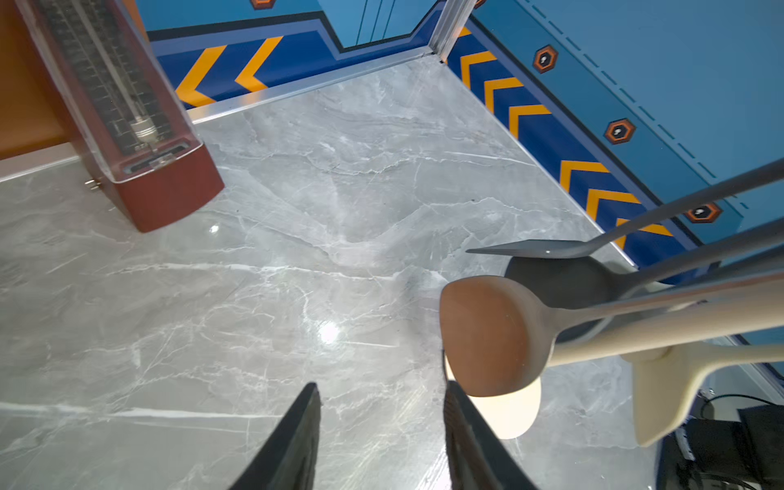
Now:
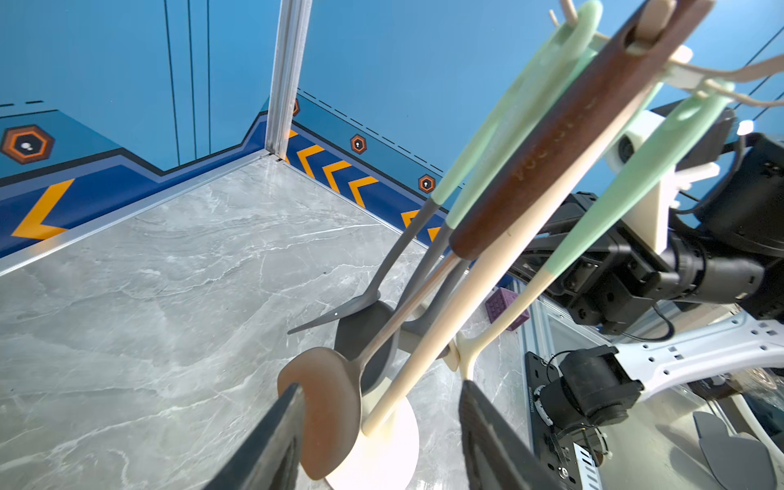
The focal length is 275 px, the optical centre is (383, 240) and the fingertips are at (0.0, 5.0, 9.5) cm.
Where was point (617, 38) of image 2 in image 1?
out of view
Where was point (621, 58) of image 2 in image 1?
out of view
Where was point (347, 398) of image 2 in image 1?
[537, 339]
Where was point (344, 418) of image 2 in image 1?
[531, 354]
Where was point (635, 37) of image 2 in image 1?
out of view
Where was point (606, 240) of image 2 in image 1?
out of view
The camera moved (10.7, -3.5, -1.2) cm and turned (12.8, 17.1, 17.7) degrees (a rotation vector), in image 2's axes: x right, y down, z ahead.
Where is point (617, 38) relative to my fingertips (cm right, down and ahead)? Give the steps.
Same point in image 1: out of view, so can't triangulate
Depth ≈ 9.6 cm
Right of the camera ≈ 8.2 cm
Down from the camera ≈ -6.6 cm
From the fingertips = (right, down, depth) − fingertips = (8.2, -6.6, 9.6) − (0.0, 5.0, 9.5) = (8.2, -11.6, 0.1) cm
If I closed now, would that point be between the fingertips? no
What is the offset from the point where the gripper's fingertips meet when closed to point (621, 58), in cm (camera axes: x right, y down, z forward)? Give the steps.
Same point in image 1: out of view, so can't triangulate
Depth ≈ 9.5 cm
Right of the camera ≈ 8.3 cm
Down from the camera ≈ -5.9 cm
From the fingertips = (right, down, depth) − fingertips = (8.3, -5.9, 9.5) − (0.0, 5.0, 9.5) = (8.3, -10.9, 0.0) cm
If I closed now, would that point be between the fingertips? no
